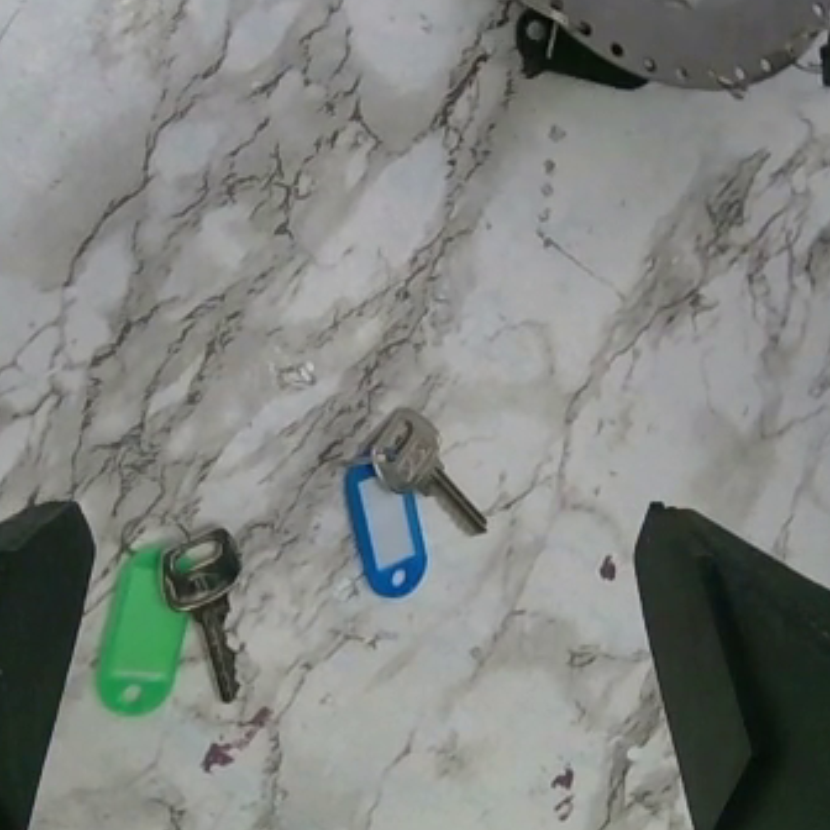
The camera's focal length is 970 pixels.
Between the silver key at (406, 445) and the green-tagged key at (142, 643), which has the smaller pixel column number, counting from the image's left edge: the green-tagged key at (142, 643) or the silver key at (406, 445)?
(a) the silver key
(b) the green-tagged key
b
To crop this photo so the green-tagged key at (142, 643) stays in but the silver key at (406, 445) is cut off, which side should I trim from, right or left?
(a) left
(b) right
b
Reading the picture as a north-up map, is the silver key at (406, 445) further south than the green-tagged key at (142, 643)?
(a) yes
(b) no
b
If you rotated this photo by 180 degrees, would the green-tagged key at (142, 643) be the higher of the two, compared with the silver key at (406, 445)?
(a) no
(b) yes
b
